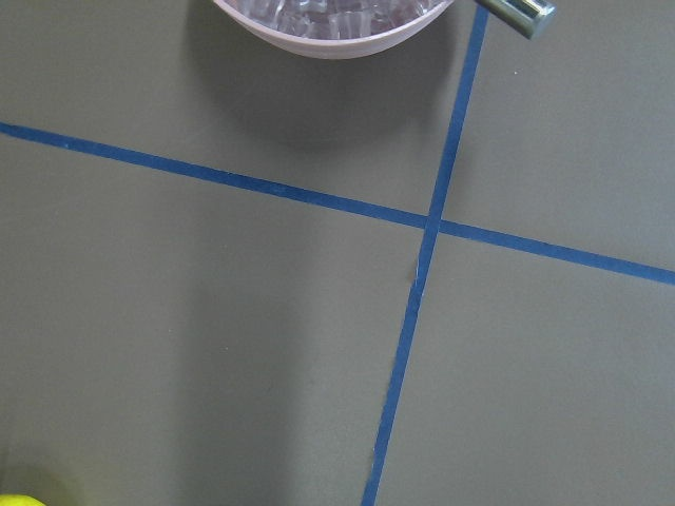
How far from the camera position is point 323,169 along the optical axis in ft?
1.215

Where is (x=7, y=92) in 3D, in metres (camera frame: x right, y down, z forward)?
(-0.256, -0.123, 0.375)

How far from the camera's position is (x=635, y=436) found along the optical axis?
0.369 m

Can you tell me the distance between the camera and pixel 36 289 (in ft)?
1.238

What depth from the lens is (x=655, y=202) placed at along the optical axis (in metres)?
0.365

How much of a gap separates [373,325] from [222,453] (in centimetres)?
15.4

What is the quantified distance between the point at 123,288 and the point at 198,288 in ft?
0.191

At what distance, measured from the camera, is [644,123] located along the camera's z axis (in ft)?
1.196

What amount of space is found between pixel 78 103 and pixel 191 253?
0.473 ft

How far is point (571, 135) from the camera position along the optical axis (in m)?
0.366

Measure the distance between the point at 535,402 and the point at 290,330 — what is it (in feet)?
0.635

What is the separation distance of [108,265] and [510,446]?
338mm

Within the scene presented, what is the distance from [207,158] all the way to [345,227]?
0.118 metres

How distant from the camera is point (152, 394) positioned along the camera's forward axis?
14.83 inches

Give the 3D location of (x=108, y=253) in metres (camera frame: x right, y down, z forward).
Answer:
(-0.178, 0.002, 0.376)

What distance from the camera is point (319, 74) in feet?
1.211

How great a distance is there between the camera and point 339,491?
375mm

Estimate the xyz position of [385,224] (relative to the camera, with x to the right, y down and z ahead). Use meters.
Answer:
(0.035, -0.021, 0.370)
